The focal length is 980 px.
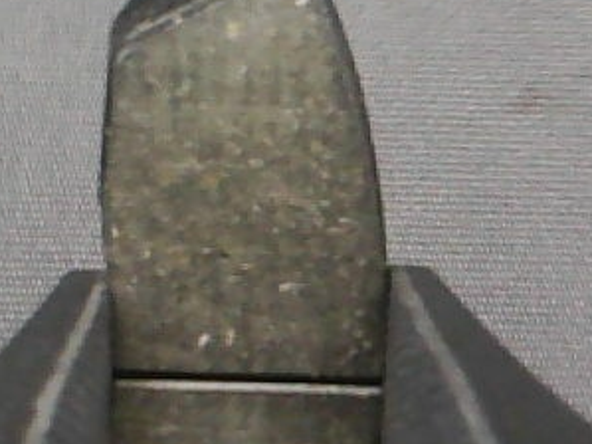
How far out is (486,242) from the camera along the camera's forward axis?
30.2cm

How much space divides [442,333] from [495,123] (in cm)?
21.1

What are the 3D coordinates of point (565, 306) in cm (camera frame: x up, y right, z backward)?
(-2.4, 7.9, -30.1)

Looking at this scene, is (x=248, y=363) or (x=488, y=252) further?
(x=488, y=252)

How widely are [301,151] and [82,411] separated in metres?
0.039

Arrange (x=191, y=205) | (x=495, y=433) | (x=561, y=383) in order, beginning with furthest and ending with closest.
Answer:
(x=561, y=383), (x=191, y=205), (x=495, y=433)

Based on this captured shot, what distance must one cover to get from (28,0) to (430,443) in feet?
0.792

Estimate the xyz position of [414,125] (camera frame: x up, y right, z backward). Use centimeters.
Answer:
(3.0, 3.7, -30.7)

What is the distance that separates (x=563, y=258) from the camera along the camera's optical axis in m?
0.304

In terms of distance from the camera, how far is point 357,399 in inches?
4.87

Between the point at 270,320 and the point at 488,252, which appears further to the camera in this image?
the point at 488,252

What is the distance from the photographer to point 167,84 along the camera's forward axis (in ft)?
0.386

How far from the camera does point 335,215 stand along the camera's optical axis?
0.120m

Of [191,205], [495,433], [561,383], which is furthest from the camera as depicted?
[561,383]

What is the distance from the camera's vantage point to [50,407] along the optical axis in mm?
92

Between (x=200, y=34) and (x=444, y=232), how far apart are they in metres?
0.193

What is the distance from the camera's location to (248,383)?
0.123m

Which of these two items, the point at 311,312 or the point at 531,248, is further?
the point at 531,248

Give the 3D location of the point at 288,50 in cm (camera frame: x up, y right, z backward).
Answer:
(2.1, -0.1, -11.9)

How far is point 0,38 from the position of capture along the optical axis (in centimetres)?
30.0

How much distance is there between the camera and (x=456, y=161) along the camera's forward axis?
0.306 m

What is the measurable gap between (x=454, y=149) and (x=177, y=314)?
0.200 m
